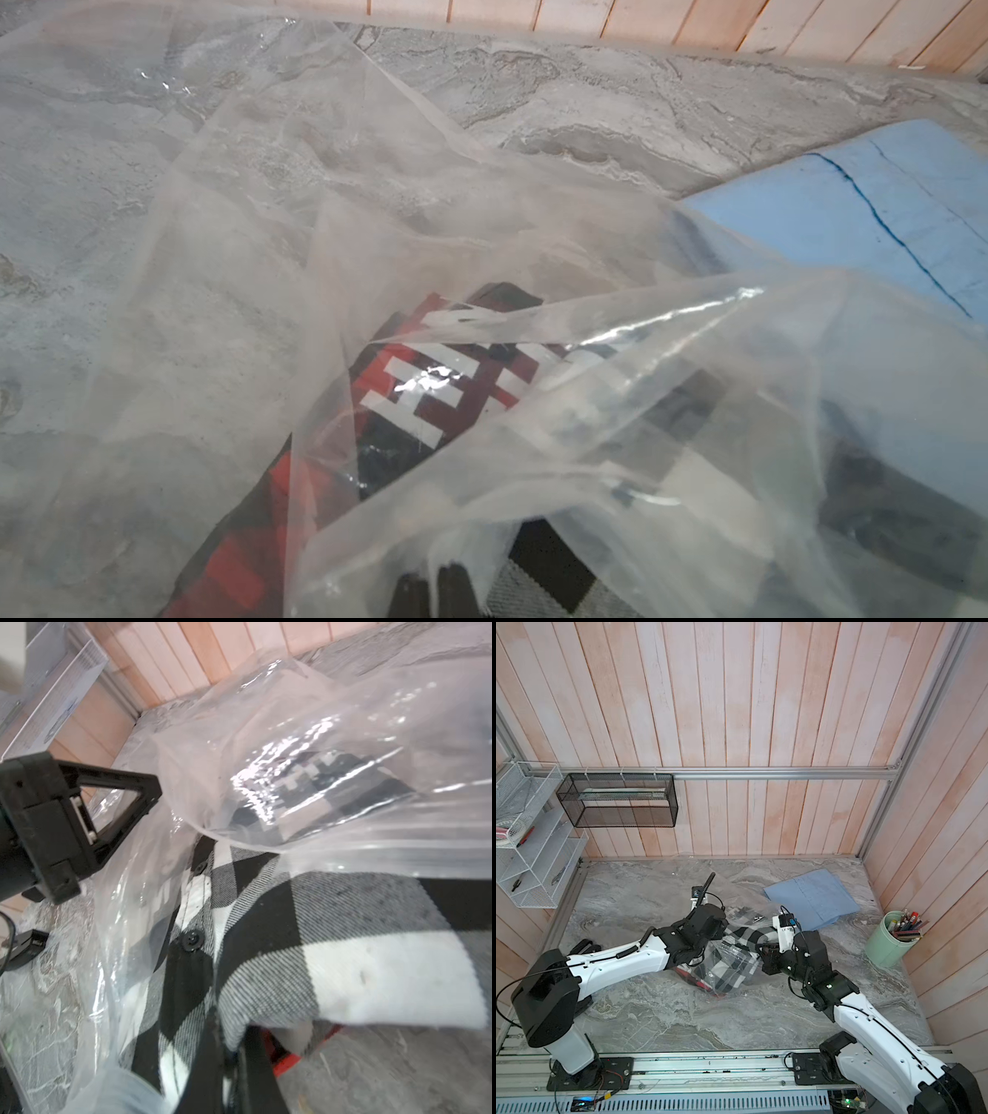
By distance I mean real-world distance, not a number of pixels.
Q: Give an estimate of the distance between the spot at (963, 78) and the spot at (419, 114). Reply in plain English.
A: Best guess: 22.3 inches.
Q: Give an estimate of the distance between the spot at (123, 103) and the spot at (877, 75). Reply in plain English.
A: Best guess: 23.9 inches.
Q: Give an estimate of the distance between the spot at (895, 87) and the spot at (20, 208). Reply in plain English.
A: Best guess: 26.3 inches.
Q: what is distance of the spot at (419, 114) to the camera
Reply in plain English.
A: It's about 13.4 inches away.
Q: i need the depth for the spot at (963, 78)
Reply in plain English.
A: 22.0 inches from the camera.
